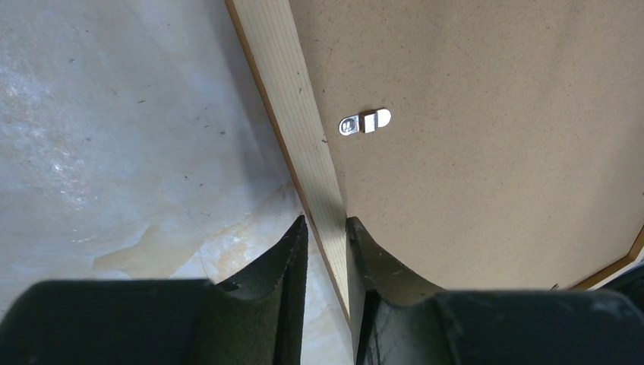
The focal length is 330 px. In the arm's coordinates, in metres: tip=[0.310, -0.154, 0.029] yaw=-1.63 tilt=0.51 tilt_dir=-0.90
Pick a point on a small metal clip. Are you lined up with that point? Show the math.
Small metal clip: at (365, 122)
Going straight down, the gripper lands at: (322, 217)
Gap right in the image ≈ 0.022 m
Gap up in the image ≈ 0.042 m
Image right, in the arm's axes = (cos(yaw), sin(yaw)) = (cos(-1.63), sin(-1.63)) = (-0.059, -0.998)
Image up, in the arm's axes = (-sin(yaw), cos(yaw)) = (0.998, -0.059)
Move = gap right × image right + gap up × image up = 0.022 × (-0.059, -0.998) + 0.042 × (0.998, -0.059) = (0.041, -0.024) m
New position = tip + move = (0.310, -0.154) + (0.041, -0.024) = (0.351, -0.178) m
Distance to move = √(0.041² + (-0.024)²) = 0.048 m
Lined up (within 0.02 m)? 0.048 ≥ 0.02, so no
